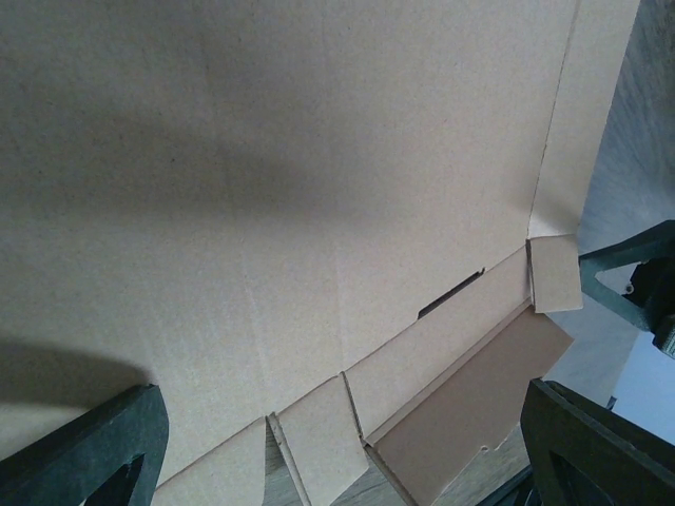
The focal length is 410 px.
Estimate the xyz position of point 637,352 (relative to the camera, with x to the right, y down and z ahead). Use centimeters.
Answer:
(49.8, 16.1, 68.7)

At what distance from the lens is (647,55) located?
262mm

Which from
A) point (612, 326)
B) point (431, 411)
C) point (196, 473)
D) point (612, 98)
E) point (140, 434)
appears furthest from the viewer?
point (612, 326)

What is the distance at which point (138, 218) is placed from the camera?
8.3 cm

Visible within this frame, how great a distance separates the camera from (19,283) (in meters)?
0.073

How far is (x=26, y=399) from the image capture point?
8.0 cm

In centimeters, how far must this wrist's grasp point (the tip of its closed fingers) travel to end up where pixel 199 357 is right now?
3.8

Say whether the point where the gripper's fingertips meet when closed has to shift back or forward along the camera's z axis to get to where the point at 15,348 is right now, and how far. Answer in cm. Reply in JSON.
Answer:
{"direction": "back", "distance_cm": 1.9}

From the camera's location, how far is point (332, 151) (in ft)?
0.368

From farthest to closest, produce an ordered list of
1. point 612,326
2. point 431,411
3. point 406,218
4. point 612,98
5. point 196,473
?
point 612,326
point 612,98
point 431,411
point 406,218
point 196,473

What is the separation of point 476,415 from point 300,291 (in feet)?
0.337

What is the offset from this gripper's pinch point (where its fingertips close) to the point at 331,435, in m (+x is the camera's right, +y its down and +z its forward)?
(-0.004, 0.029, 0.051)

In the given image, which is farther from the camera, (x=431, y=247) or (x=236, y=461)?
(x=431, y=247)

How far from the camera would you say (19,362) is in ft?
0.252

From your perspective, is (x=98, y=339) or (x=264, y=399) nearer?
(x=98, y=339)

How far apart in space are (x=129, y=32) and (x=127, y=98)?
11 millimetres

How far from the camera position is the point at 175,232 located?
3.52 inches

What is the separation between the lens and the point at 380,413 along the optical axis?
16.2 centimetres

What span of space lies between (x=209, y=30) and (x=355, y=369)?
113 millimetres

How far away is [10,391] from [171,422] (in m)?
0.037

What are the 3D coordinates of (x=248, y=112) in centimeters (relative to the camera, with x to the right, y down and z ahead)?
(-2.1, -3.2, 9.3)

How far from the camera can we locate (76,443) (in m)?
0.066

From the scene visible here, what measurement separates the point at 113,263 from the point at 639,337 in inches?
32.52

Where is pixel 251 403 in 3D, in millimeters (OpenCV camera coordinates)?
(-26, 43, 120)

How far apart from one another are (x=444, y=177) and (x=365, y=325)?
6.1 cm

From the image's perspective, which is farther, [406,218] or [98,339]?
[406,218]

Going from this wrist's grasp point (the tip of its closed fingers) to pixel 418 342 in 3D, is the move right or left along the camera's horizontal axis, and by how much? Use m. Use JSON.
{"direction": "right", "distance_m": 0.031}
